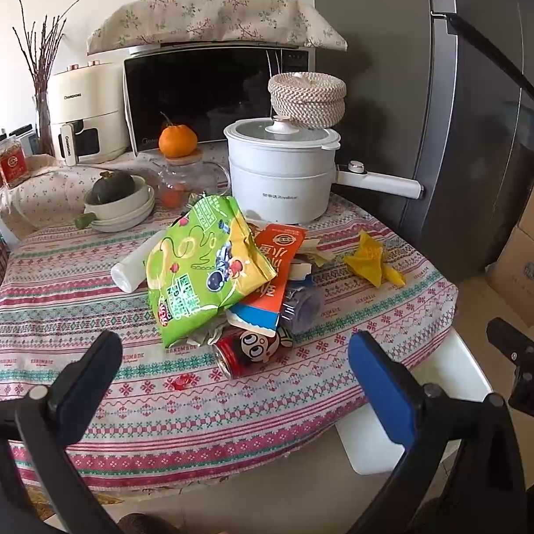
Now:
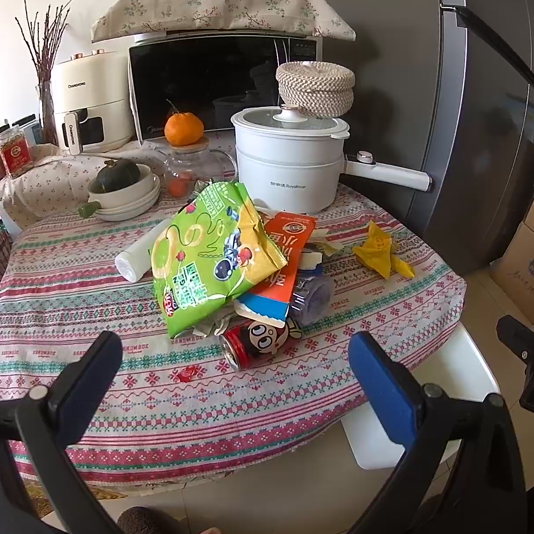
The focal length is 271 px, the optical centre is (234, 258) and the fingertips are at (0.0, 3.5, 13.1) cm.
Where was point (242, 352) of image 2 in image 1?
[234, 361]
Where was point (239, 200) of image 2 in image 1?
[231, 214]
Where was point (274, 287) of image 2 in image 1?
[264, 298]
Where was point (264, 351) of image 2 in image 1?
[255, 360]
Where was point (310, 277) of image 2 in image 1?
[299, 287]
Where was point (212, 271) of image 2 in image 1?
[205, 283]
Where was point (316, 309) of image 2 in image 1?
[307, 318]
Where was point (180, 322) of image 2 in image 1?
[174, 331]
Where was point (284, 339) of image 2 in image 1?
[275, 348]
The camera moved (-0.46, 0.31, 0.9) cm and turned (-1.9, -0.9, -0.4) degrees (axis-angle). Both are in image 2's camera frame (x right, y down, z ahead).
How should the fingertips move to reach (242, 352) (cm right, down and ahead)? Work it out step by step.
In image 1: (234, 361)
Lens distortion: small
Without the rotation = (234, 361) rotated by (1.9, 0.9, 0.4) degrees = (238, 351)
Shift in x = 238 - 242 = -4 px, too small to triangulate
Depth by eye ≈ 26.7 cm
Right of the camera ≈ 0.8 cm
Down from the camera ≈ 9.7 cm
Offset = (right, down, depth) - fingertips = (0.8, 9.7, 26.7) - (0.0, 3.5, 13.1) = (0.8, 6.2, 13.6) cm
If I closed now, would that point be between the fingertips? no
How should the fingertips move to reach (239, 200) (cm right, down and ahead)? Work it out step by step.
In image 1: (231, 214)
Lens distortion: small
Without the rotation = (231, 214) rotated by (1.9, 0.9, 0.4) degrees = (236, 205)
Shift in y = 205 - 200 = 5 px, too small to triangulate
Depth by eye ≈ 28.1 cm
Right of the camera = (x - centre x) * depth / focal length = (239 - 234) * 28.1 / 271 = 0.5 cm
Down from the camera = (y - centre y) * depth / focal length = (200 - 258) * 28.1 / 271 = -6.0 cm
Offset = (right, down, depth) - fingertips = (0.5, -6.0, 28.1) - (0.0, 3.5, 13.1) = (0.5, -9.5, 15.0) cm
If I closed now, would that point be between the fingertips? no
